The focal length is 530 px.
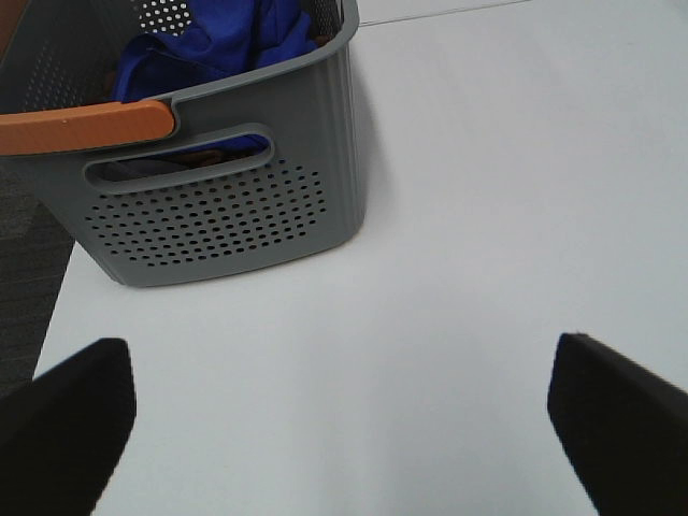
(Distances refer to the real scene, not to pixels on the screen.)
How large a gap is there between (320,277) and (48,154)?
0.219 m

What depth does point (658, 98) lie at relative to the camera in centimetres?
53.8

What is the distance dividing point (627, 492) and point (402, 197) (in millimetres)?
408

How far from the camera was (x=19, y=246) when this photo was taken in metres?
1.581

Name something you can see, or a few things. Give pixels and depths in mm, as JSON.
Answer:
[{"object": "orange handle", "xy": [87, 126], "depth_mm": 303}]

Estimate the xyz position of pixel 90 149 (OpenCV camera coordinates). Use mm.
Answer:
(-152, -51, 323)

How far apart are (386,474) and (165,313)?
221 mm

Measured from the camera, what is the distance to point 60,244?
1558 millimetres

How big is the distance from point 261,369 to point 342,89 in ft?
0.695

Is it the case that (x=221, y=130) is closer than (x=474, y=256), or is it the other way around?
(x=221, y=130)

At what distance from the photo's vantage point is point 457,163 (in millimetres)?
513

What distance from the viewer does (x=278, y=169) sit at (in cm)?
36.8

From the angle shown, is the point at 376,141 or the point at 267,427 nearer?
the point at 267,427

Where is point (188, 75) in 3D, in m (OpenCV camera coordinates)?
(-0.133, -0.138, 0.463)

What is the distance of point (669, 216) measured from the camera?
0.444 meters

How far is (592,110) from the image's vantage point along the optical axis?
538mm

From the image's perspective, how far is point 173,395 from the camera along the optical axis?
396 millimetres

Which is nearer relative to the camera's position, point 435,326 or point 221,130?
point 221,130
